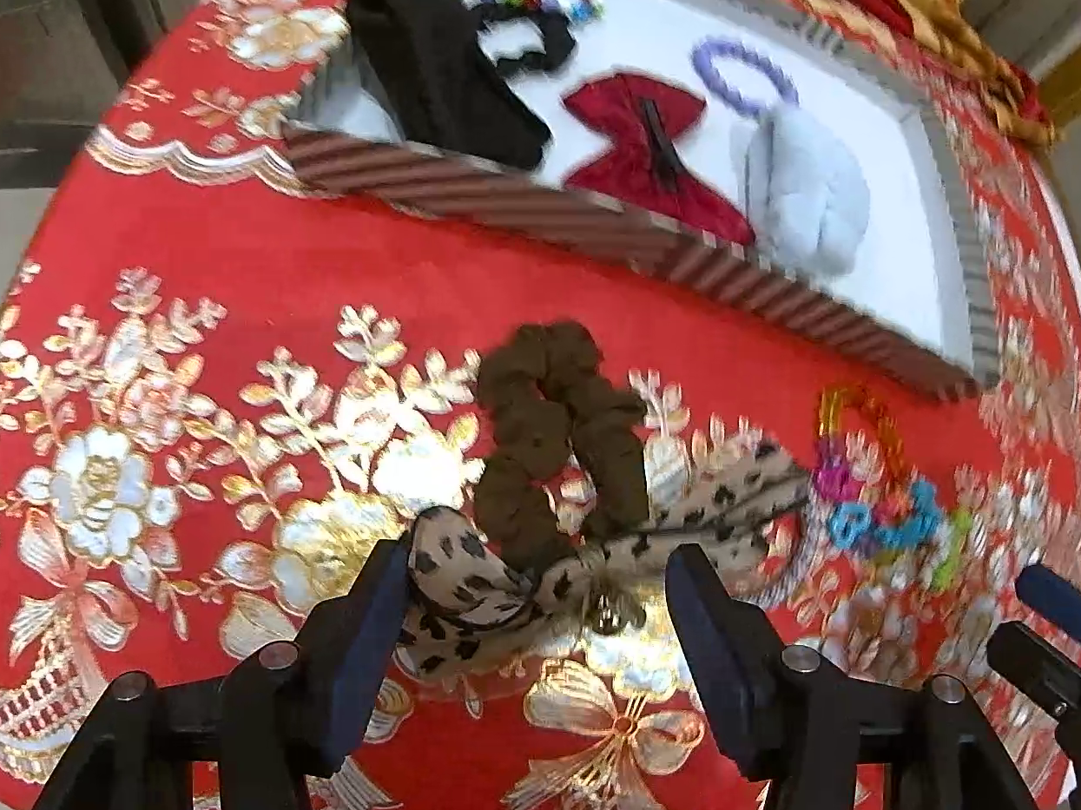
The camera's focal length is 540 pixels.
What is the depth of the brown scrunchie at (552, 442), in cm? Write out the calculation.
Real span ≈ 4.4 cm
Edges: (496, 449), (640, 442)
Span in the image = √((640 - 496)² + (449 - 442)²) = 144 px
Distance = focal length · real span / span in the image = 540 · 4.4 / 144 = 16.5 cm
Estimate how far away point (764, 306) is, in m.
0.192
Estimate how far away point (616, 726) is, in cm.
16.3
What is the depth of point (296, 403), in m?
0.168
